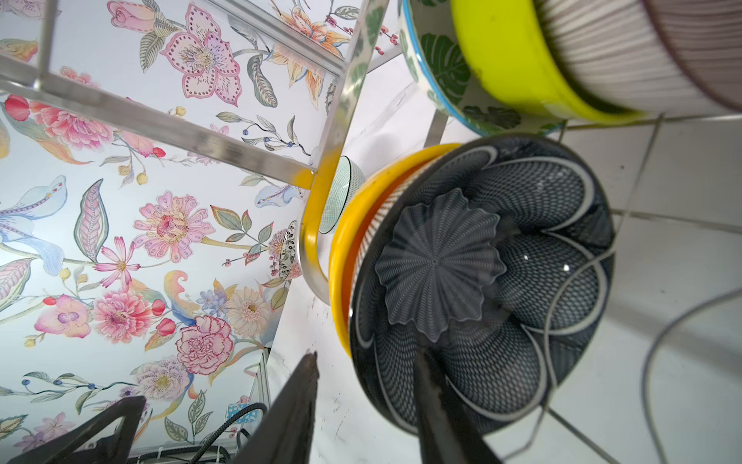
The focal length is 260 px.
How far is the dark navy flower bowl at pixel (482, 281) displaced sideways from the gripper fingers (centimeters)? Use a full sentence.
The lateral move that lines the hand up with the dark navy flower bowl is 6.8 cm to the right.

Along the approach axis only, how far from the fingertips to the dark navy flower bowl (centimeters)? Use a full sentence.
The axial distance from the jaws to the dark navy flower bowl is 5.0 cm.

